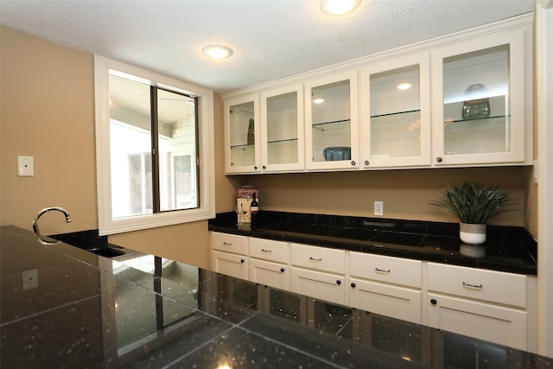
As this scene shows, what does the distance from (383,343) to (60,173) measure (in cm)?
198

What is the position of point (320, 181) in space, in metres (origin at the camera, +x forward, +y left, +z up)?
(2.58, -0.42, 0.02)

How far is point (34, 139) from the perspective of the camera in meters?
1.60

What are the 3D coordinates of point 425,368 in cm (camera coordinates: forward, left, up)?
(41, -22, -28)

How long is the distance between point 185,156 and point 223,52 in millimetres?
1116

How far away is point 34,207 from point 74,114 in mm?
620

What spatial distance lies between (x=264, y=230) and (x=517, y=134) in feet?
5.81

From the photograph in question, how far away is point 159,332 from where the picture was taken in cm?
48

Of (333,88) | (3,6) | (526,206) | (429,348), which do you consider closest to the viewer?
(429,348)

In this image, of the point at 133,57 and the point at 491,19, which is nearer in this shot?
the point at 491,19

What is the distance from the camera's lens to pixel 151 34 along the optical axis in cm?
160

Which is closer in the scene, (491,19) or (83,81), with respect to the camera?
(491,19)

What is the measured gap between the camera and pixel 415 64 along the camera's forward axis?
1.80 metres

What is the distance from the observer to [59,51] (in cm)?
170

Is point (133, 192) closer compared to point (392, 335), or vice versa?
point (392, 335)

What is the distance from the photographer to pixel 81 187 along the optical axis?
70.7 inches

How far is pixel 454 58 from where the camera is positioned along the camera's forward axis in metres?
1.71

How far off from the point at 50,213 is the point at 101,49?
1.08m

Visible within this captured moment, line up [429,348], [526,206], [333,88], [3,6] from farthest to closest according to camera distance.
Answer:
[333,88]
[526,206]
[3,6]
[429,348]

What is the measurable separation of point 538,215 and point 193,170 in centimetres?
247

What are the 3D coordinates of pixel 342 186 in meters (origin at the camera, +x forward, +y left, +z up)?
(2.45, -0.59, -0.02)

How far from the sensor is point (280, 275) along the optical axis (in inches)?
83.9

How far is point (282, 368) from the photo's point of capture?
0.39 m
